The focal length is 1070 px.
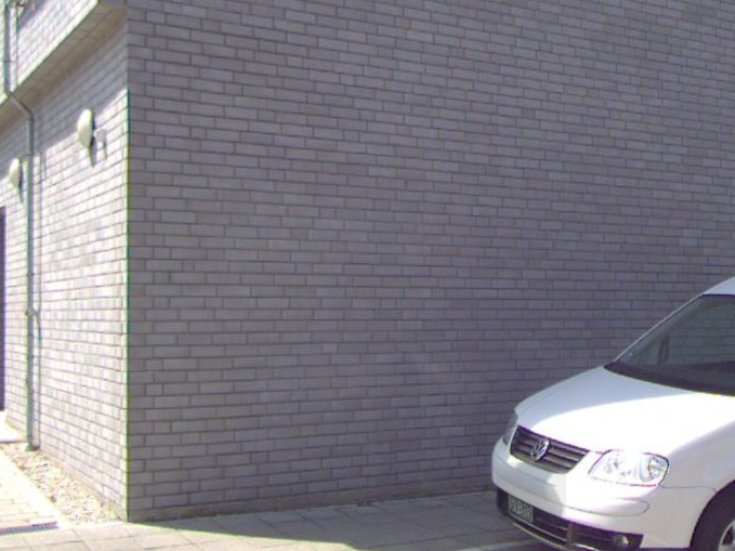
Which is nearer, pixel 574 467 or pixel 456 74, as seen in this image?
pixel 574 467

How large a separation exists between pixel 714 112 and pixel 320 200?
416cm

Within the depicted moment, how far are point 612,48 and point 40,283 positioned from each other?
530cm

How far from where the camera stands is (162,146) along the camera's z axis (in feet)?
24.3

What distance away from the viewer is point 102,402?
7612mm

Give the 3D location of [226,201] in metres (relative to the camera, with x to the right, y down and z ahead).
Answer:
(-0.96, -0.49, 7.60)

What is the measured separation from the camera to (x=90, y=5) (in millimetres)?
7638

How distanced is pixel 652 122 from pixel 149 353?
4.84 metres

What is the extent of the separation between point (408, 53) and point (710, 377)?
3740 mm

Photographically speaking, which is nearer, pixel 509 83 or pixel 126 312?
pixel 126 312

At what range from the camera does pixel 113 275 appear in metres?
7.29

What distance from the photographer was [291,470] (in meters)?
7.72

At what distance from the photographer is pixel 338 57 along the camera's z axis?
7936mm

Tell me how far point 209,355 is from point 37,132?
3.30 meters

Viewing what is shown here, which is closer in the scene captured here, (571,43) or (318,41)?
(318,41)

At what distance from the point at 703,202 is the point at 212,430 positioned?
5.02 meters

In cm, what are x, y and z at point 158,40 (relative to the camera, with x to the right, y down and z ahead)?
(-139, -152, 744)

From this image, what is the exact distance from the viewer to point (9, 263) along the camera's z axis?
35.7ft

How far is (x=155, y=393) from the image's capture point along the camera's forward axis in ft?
23.9

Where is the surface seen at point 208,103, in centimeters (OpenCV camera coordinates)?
(-108, -114, 756)

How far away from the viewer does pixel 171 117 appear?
24.2 feet

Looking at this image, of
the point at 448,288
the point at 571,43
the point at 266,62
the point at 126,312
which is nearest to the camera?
the point at 126,312

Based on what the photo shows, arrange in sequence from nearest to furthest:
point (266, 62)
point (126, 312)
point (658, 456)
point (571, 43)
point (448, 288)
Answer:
1. point (658, 456)
2. point (126, 312)
3. point (266, 62)
4. point (448, 288)
5. point (571, 43)
